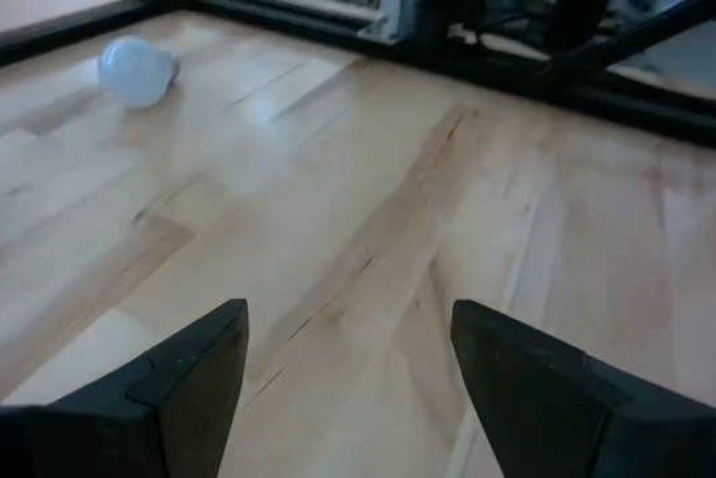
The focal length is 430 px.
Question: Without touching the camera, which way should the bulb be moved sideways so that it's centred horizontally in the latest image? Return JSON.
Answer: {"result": "right"}

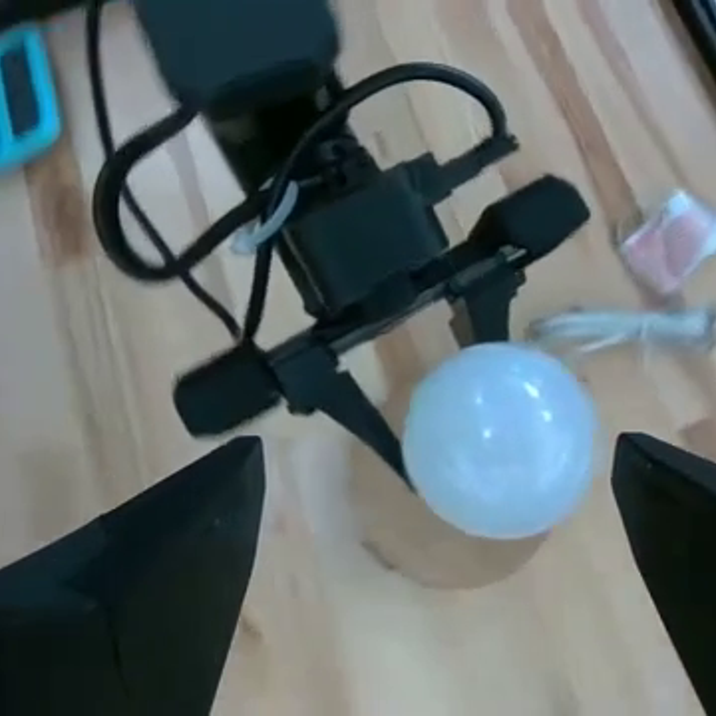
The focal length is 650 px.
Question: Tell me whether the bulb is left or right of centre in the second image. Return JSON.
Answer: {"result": "right"}

